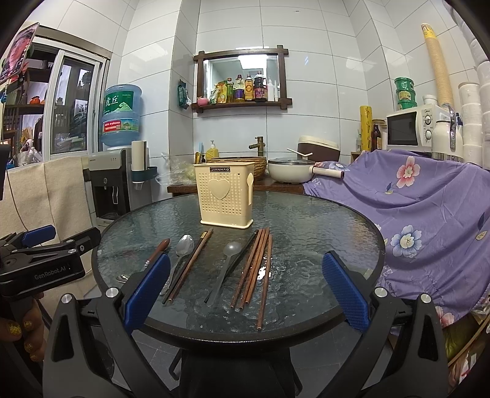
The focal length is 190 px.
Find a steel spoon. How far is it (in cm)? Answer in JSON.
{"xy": [233, 248], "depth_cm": 33.7}
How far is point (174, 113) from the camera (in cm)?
110.3
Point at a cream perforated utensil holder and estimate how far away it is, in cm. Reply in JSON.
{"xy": [225, 185], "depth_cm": 44.0}
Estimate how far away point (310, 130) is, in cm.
133.6
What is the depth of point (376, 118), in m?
1.106
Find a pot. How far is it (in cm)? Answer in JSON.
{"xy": [291, 170], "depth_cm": 98.4}
